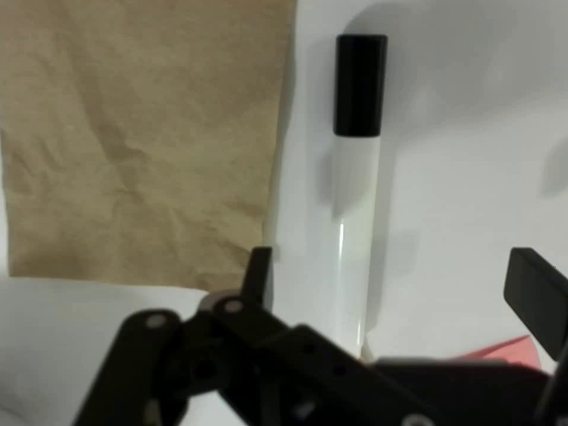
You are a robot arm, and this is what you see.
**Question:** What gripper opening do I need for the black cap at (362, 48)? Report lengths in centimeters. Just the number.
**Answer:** 1.7

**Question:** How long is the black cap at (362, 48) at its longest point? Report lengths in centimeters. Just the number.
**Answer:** 3.5

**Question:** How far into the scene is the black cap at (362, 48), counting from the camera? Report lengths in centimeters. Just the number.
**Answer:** 15.0

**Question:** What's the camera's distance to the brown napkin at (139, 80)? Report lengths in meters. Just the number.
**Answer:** 0.155

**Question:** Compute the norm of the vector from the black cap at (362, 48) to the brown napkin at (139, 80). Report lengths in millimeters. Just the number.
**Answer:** 80

